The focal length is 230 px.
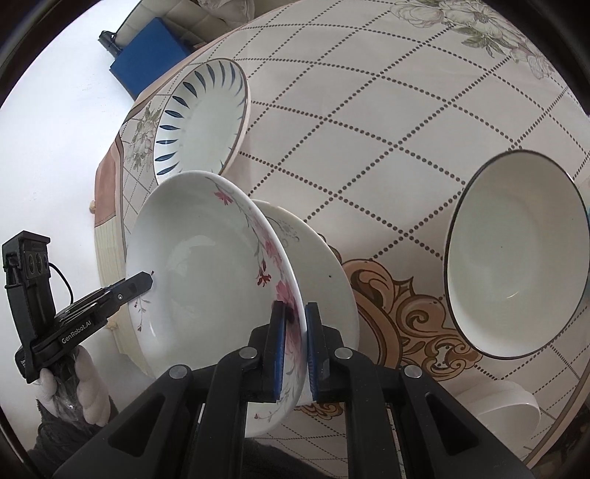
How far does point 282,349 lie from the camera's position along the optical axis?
0.086 meters

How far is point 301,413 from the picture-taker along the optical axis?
0.231 metres

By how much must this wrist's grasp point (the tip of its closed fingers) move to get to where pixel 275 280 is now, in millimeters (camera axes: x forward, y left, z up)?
(7, 12, 19)

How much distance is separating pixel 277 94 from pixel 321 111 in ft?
0.182

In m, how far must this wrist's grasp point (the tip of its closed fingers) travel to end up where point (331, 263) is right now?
0.042

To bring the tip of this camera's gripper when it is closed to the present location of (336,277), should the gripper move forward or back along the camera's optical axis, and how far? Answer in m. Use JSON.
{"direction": "forward", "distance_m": 0.022}

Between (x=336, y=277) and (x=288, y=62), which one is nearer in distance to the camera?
(x=336, y=277)

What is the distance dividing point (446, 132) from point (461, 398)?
23.5cm

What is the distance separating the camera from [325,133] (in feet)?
0.565

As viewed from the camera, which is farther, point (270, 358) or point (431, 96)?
point (431, 96)

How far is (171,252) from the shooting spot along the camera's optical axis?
0.624 ft

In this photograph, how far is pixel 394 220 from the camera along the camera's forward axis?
0.515 ft

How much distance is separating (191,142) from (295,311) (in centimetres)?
26.5

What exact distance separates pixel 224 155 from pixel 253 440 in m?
0.450

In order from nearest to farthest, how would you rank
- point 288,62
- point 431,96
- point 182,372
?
point 182,372
point 431,96
point 288,62

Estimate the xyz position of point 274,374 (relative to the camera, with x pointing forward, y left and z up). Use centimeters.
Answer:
(7.1, 0.6, -4.3)

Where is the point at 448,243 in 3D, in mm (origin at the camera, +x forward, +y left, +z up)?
(91, -74, 4)

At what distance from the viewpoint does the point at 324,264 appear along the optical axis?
0.496ft

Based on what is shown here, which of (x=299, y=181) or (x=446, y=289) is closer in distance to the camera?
(x=446, y=289)

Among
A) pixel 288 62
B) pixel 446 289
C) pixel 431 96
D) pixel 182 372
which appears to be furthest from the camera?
pixel 288 62

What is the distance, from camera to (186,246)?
182mm

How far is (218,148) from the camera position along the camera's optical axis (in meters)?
0.232

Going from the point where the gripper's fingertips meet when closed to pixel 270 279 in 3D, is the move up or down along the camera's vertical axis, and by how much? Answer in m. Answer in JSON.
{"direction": "up", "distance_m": 0.019}

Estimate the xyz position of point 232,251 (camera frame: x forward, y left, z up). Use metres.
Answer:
(0.158, 0.043, 0.000)

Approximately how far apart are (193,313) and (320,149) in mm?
184

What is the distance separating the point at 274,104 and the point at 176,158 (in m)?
0.160

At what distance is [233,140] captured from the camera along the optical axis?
22.0 cm
